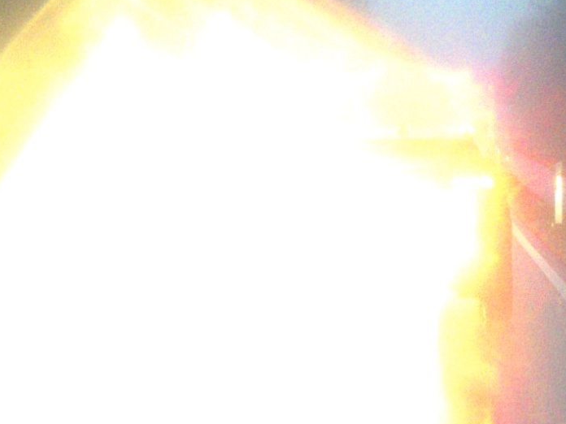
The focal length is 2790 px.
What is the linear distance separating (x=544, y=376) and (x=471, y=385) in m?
0.56

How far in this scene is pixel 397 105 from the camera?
2102cm

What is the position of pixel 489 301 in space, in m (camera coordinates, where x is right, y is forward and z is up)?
(1.56, 21.02, -0.68)

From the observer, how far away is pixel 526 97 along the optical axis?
21.1m

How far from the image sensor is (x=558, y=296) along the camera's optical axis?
67.9ft

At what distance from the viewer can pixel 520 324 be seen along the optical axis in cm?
2102

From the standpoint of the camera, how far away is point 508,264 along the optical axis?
824 inches

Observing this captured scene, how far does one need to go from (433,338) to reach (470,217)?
0.95 metres

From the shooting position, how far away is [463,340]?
20.9m

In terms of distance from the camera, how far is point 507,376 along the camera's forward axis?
2104 cm

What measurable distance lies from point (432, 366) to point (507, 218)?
1260 mm

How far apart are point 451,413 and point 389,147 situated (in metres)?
2.05

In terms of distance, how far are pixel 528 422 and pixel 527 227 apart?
1.46m

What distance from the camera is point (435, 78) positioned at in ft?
69.0

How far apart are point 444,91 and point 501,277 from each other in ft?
4.80

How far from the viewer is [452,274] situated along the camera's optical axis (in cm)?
2097

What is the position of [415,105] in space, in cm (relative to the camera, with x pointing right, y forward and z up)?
(100, 2102, 80)

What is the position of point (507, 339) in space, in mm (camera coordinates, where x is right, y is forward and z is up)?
(1698, 21003, -955)
